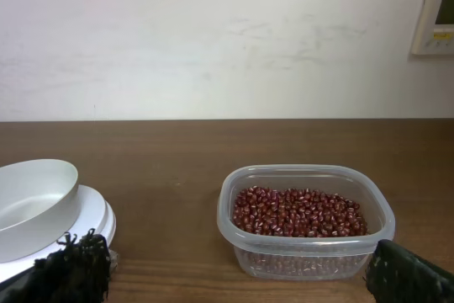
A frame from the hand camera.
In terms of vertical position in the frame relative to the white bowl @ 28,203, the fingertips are further down.
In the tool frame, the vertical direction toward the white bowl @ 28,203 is down.
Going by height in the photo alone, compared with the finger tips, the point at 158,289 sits lower.
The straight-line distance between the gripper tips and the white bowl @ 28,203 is 0.337m.
